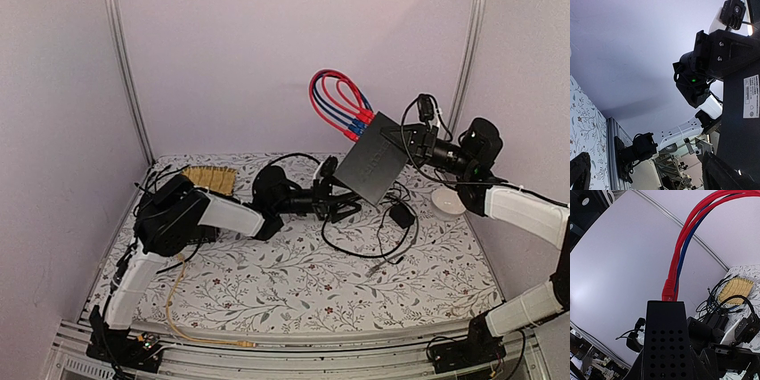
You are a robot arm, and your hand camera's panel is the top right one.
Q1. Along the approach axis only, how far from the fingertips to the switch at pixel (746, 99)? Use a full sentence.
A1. Measured along the approach axis, the fingertips are short of the switch at pixel (746, 99) by 0.042 m.

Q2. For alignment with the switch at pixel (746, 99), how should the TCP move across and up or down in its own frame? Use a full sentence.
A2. To face the switch at pixel (746, 99) head-on, the hand should translate 0.108 m to the right and 0.030 m up.

